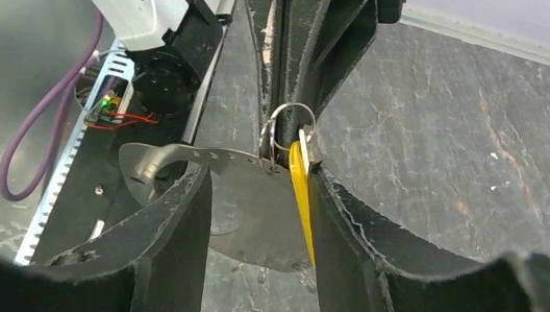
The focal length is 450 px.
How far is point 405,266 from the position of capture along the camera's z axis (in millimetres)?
69

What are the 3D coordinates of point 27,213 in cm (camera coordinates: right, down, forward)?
(-24.7, 5.7, 44.7)

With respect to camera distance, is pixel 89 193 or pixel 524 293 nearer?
pixel 524 293

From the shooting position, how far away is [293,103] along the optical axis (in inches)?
6.25

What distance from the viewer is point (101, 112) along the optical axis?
19.58 inches

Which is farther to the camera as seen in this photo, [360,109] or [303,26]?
[360,109]

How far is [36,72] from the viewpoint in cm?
50.6

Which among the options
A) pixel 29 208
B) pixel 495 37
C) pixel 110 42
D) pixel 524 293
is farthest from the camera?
pixel 495 37

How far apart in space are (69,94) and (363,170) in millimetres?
353

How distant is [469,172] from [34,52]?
1.810 ft

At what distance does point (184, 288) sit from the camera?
9.9cm

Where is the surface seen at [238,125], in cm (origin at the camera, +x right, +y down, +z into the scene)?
(-4.4, -3.7, 53.7)

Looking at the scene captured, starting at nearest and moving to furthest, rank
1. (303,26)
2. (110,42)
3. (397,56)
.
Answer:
(303,26)
(110,42)
(397,56)

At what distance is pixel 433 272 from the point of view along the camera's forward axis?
6.7 centimetres

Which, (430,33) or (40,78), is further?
(430,33)

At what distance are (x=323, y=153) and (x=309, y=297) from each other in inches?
6.32

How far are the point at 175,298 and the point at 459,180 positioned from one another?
1.785ft

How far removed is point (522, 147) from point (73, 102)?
0.574 metres

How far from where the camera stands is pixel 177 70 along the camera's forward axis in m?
0.403

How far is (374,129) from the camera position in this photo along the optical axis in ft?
1.882

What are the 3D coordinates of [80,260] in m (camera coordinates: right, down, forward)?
(-0.031, 0.017, 0.073)

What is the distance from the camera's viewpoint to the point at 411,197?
1.797ft

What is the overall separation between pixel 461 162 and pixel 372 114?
0.129 meters
